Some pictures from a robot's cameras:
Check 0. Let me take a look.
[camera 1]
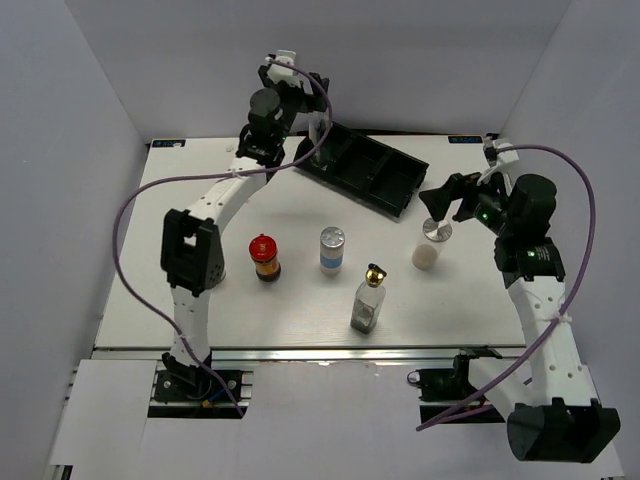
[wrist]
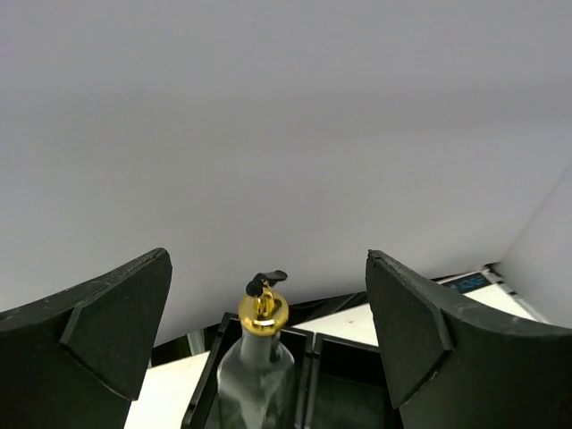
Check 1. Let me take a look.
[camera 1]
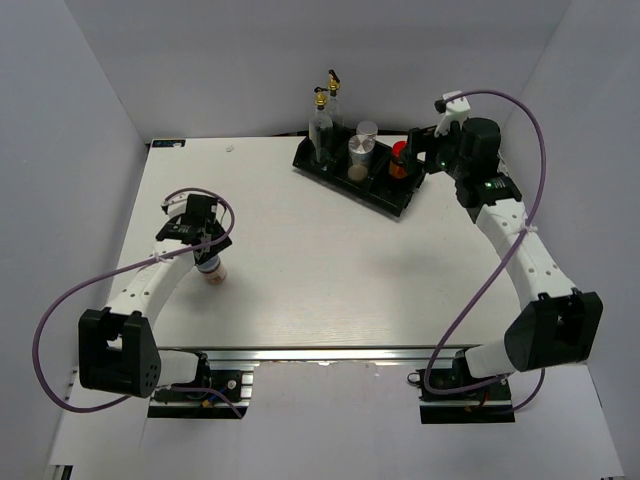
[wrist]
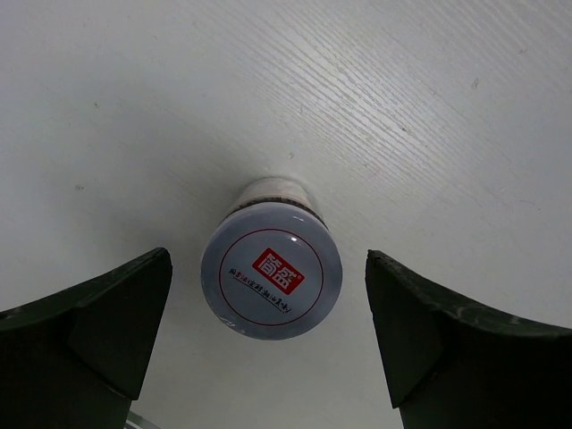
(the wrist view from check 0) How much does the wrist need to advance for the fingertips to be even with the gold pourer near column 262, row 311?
Around 1.6 cm

